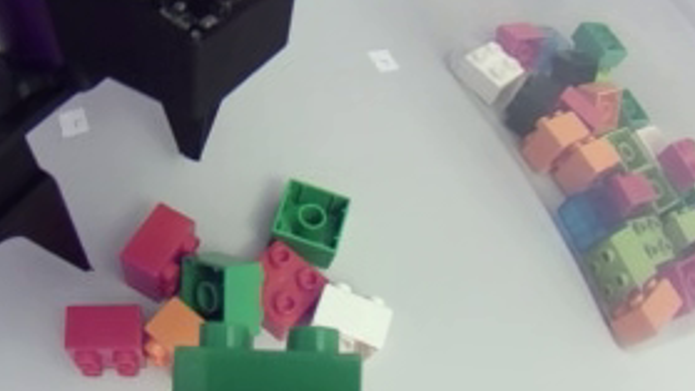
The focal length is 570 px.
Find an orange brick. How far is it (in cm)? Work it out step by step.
Pixel: (175, 325)
Edges: (150, 359), (191, 311)
Span in pixels = √((191 − 150)² + (359 − 311)²) = 63 px
True span ≈ 2.5 cm
Depth = focal length × true span / span in pixels = 570 × 2.5 / 63 = 22.6 cm
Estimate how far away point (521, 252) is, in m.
0.301
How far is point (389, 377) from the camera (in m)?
0.260
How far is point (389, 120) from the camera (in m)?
0.327
